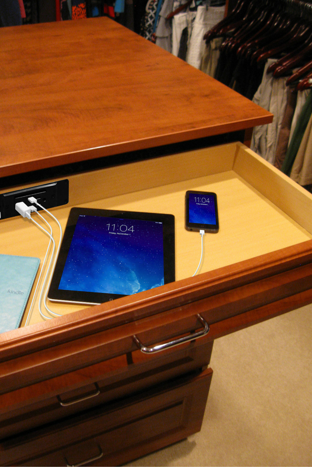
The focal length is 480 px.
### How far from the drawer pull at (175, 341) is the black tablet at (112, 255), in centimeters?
19.3

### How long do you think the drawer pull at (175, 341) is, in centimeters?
9.7

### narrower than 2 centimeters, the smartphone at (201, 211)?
no

